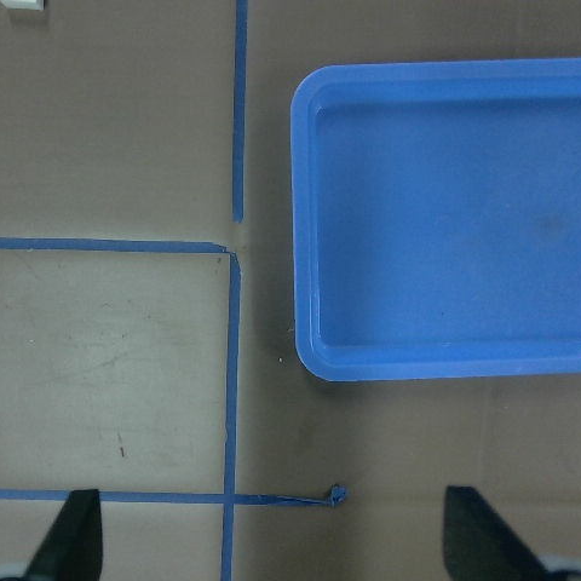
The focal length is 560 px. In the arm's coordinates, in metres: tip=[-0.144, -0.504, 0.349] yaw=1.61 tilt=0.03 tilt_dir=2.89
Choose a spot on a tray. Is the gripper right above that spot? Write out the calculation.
Tray: pixel (455, 182)
Going straight down, the gripper lands at: (245, 323)
Error right in the image ≈ 0.191 m
Error up in the image ≈ 0.124 m
Image right, in the arm's axes = (cos(yaw), sin(yaw)) = (cos(1.61), sin(1.61)) = (-0.039, 0.999)
Image up, in the arm's axes = (-sin(yaw), cos(yaw)) = (-0.999, -0.039)
Move = error right × image right + error up × image up = 0.191 × (-0.039, 0.999) + 0.124 × (-0.999, -0.039) = (-0.131, 0.186) m
Goal = tip + move = (-0.144, -0.504) + (-0.131, 0.186) = (-0.275, -0.318) m
Length of the move = √((-0.131)² + 0.186²) = 0.228 m
Lined up (within 0.02 m)? 0.228 ≥ 0.02, so no
